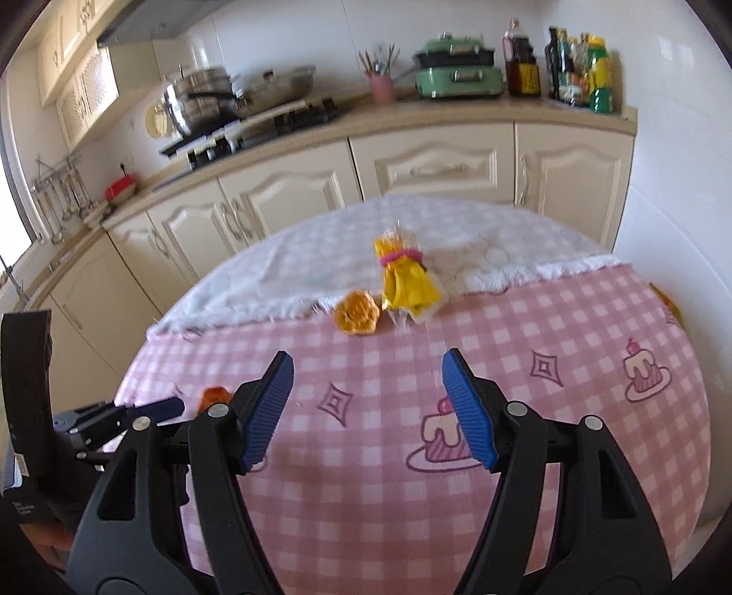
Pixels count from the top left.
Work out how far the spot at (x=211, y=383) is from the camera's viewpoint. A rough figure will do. approximately 204 millimetres
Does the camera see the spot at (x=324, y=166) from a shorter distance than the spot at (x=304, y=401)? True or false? false
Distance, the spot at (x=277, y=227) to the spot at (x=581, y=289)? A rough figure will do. approximately 775 millimetres
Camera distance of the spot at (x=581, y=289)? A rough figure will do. approximately 193 millimetres
